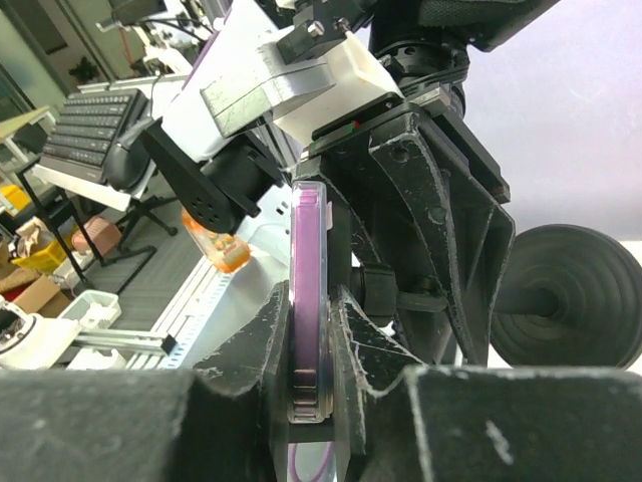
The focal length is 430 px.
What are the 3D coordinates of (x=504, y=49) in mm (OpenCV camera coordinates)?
(233, -243, 552)

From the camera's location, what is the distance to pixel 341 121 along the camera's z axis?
0.658 ft

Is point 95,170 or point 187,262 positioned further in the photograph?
point 187,262

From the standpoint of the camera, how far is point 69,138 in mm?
718

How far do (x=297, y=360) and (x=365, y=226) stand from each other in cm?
11.5

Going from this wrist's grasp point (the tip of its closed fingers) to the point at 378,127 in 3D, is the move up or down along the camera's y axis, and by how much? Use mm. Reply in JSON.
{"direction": "up", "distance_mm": 66}

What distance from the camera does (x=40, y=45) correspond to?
14.969 feet

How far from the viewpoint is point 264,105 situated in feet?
0.537

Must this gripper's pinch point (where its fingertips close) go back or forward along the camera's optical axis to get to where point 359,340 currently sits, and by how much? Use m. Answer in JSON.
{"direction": "back", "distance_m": 0.056}

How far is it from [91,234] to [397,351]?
312.4 centimetres

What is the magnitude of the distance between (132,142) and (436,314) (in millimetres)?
451

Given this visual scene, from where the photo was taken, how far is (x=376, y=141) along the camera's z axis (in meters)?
0.183

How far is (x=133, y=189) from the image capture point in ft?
1.740

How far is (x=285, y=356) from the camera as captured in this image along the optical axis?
95mm

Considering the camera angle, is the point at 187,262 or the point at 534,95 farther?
the point at 187,262

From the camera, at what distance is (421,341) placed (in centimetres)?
22.4

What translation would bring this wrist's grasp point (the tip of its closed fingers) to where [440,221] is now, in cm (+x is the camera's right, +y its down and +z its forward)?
(5.6, -2.6, 4.4)

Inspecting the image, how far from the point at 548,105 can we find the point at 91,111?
2.241 ft

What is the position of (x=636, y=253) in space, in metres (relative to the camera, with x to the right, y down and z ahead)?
(0.433, 0.017, 0.594)

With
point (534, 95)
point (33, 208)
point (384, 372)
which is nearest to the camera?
point (384, 372)

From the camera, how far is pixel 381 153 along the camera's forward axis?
182 millimetres

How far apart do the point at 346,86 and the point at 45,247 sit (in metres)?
3.147

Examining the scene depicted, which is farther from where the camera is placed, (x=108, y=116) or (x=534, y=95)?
(x=108, y=116)

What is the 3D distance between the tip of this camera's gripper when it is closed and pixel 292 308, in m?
0.031

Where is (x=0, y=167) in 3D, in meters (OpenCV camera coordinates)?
(-2.743, -0.632, 3.656)

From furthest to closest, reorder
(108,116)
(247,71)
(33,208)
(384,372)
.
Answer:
(33,208) → (108,116) → (247,71) → (384,372)
